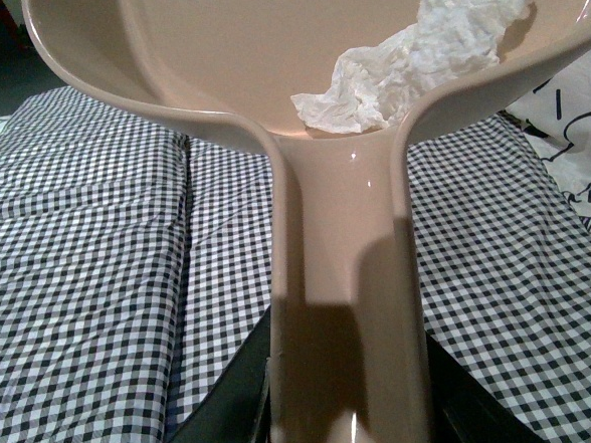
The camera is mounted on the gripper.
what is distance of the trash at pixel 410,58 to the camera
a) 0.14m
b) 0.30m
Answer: a) 0.14m
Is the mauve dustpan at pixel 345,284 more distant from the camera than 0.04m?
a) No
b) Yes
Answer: b) Yes
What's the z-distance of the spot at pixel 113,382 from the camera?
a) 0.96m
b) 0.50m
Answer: b) 0.50m
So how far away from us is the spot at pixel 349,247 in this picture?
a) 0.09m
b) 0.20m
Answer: a) 0.09m
